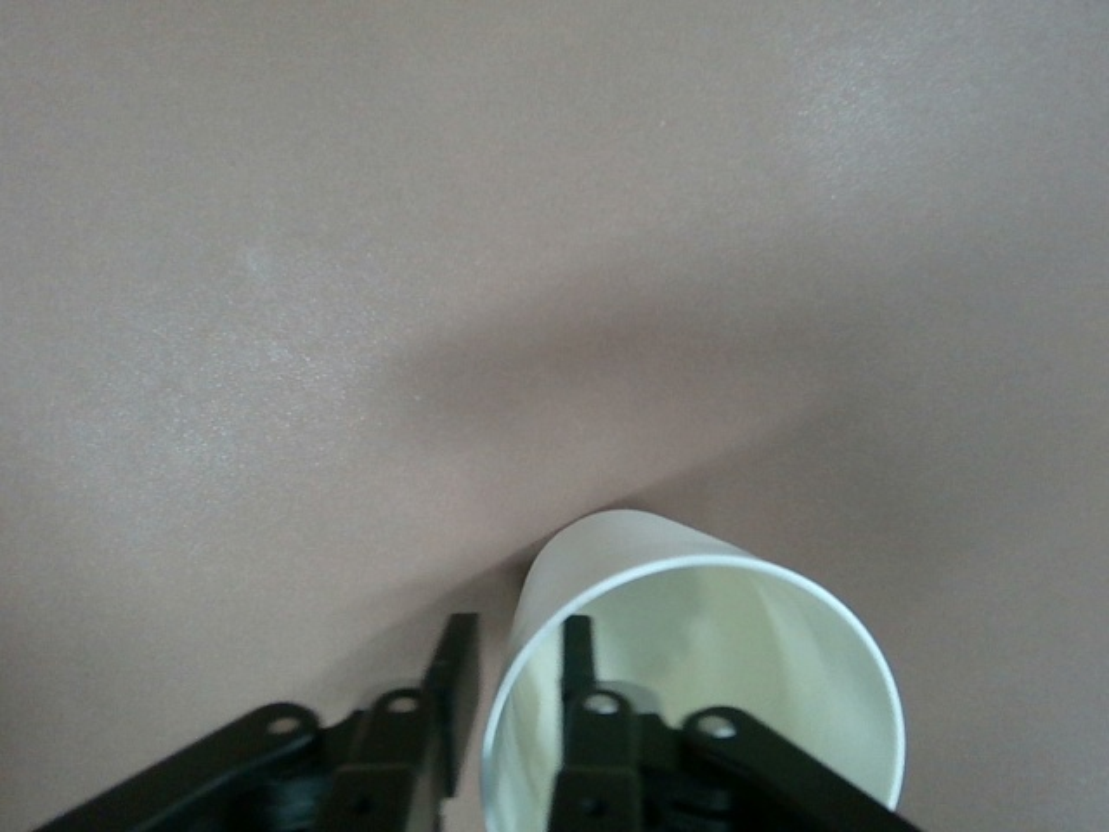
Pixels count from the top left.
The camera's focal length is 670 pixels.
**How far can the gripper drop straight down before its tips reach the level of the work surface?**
approx. 0.035 meters

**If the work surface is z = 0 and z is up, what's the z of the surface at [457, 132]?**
approx. 0.000 meters

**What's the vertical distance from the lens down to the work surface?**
approx. 0.193 meters

